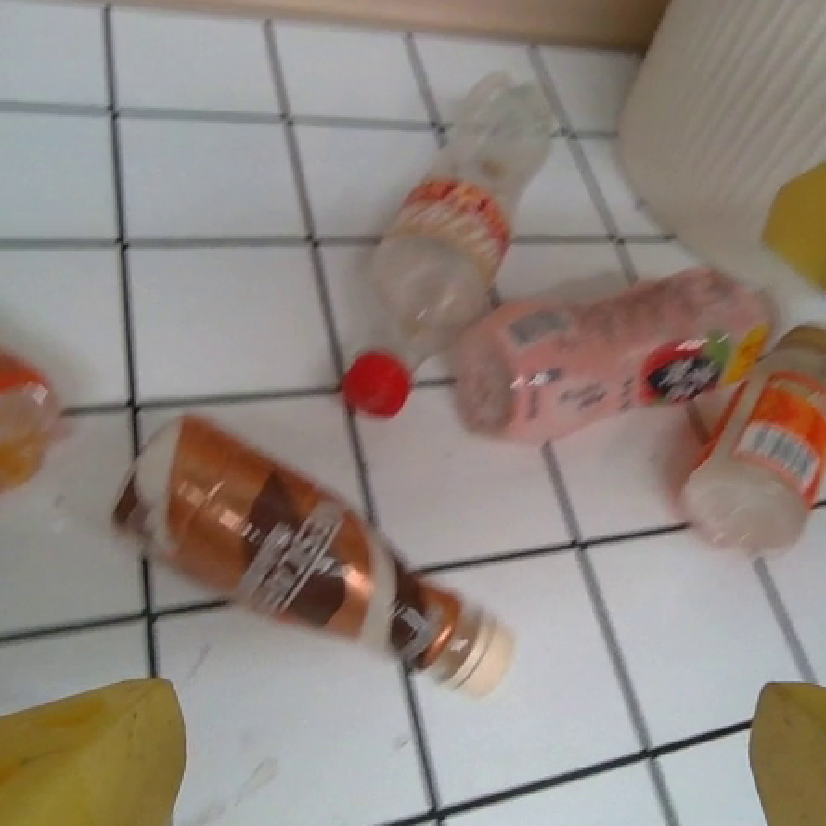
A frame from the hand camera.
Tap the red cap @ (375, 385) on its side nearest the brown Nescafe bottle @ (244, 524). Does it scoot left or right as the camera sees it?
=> Right
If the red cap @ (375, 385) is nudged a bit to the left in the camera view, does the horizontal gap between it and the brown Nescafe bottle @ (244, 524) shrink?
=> Yes
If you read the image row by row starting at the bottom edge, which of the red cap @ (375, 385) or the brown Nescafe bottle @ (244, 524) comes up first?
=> The brown Nescafe bottle
